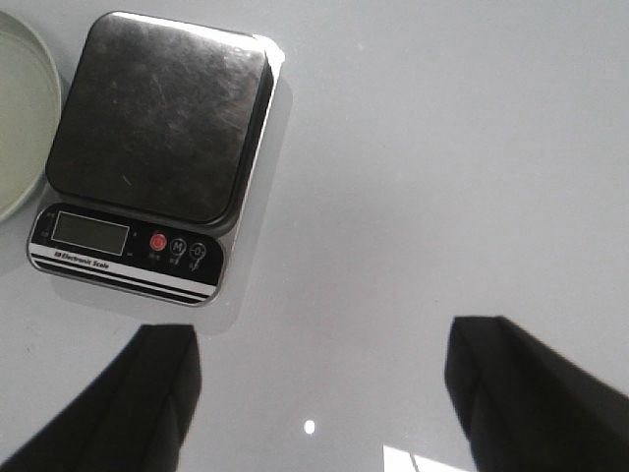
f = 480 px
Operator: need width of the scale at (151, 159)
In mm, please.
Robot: 141 mm
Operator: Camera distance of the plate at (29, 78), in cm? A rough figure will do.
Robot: 39 cm
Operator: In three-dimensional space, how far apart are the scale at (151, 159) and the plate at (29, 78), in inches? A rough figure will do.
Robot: 6 in
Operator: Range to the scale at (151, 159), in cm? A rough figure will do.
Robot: 34 cm
